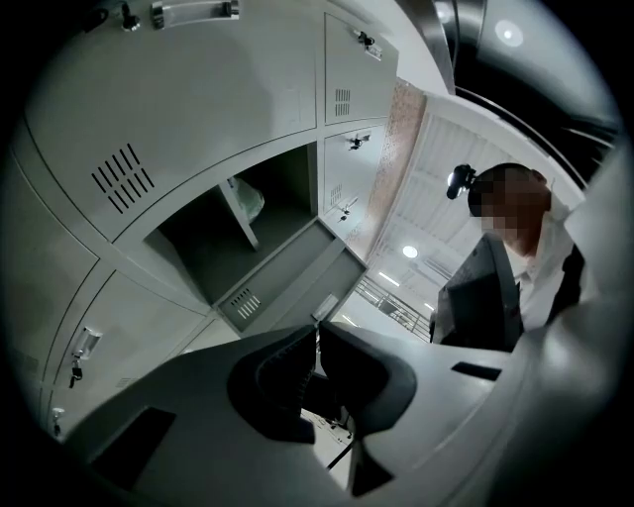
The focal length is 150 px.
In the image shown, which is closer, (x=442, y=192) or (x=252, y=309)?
(x=252, y=309)

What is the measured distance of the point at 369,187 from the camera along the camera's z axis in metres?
0.749

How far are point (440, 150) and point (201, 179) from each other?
440.9 cm

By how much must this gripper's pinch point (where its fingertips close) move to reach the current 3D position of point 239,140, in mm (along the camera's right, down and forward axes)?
(-133, -228, 75)

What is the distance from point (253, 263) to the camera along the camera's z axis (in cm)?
40.2

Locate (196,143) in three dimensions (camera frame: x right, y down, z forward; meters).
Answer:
(-0.165, -0.147, 0.141)

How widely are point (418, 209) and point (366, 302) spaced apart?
3455 mm

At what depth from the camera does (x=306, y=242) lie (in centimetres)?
48.0

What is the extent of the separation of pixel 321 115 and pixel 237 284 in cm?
46.8

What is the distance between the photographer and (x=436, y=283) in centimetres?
467.6

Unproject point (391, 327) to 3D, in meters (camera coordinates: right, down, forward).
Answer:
(2.413, 2.520, 4.329)

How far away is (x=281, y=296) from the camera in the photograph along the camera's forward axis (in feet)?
1.287

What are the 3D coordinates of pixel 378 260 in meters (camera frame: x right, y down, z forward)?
(2.498, 0.400, 5.928)

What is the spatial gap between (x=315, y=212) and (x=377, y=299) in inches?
213.57

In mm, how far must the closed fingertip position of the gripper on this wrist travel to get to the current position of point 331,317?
336

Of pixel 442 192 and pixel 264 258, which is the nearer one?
pixel 264 258

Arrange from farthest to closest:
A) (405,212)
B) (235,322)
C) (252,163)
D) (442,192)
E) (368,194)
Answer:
(405,212)
(442,192)
(368,194)
(235,322)
(252,163)

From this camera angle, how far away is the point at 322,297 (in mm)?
435

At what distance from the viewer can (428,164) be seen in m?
2.955

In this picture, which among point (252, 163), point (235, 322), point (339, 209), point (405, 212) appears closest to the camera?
point (252, 163)

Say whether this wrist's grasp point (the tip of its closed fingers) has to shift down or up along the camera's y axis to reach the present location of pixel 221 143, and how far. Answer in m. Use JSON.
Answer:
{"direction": "up", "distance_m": 0.213}

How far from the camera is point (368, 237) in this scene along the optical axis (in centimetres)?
373.3

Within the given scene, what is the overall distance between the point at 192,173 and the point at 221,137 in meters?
0.068

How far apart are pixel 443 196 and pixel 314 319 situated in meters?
4.619

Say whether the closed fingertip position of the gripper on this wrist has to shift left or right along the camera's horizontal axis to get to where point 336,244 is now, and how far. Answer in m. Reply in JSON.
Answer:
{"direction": "right", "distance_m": 0.051}

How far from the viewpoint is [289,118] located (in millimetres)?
222

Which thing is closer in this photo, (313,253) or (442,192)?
(313,253)
